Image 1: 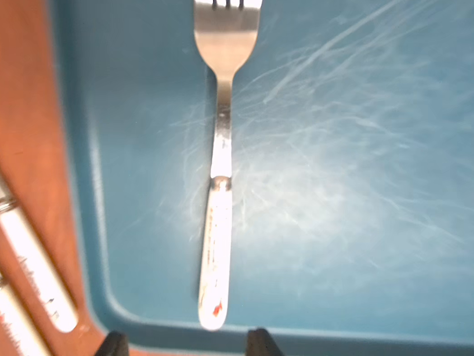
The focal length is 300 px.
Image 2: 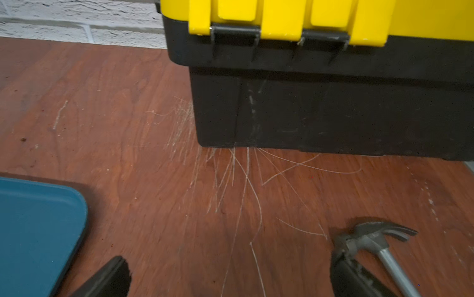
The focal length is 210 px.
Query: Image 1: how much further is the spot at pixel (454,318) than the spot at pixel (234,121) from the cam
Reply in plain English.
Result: The additional distance from the camera to the spot at pixel (454,318), beyond the spot at pixel (234,121), is 0.074 metres.
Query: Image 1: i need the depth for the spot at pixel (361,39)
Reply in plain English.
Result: The distance from the camera to the spot at pixel (361,39) comes out to 0.125 metres.
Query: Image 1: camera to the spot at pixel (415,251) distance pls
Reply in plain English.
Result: The depth of the spot at pixel (415,251) is 0.180 metres.
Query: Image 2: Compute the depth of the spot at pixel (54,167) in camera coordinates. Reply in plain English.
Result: The camera is separated from the spot at pixel (54,167) by 0.205 metres.
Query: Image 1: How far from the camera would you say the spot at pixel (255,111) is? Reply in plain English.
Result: The spot at pixel (255,111) sits 0.134 metres from the camera.
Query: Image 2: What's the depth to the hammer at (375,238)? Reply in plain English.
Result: In camera coordinates, the hammer at (375,238) has a depth of 0.162 metres.
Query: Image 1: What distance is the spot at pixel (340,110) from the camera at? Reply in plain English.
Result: The spot at pixel (340,110) is at a depth of 0.138 metres.
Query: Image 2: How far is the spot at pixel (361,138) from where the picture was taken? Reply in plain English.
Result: The spot at pixel (361,138) lies at roughly 0.218 metres from the camera.
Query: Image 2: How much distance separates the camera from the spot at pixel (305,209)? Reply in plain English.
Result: The distance from the camera to the spot at pixel (305,209) is 0.191 metres.
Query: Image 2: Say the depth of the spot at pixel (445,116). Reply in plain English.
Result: In camera coordinates, the spot at pixel (445,116) has a depth of 0.196 metres.
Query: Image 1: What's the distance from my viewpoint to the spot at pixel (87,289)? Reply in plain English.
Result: The camera depth at the spot at pixel (87,289) is 0.163 metres.
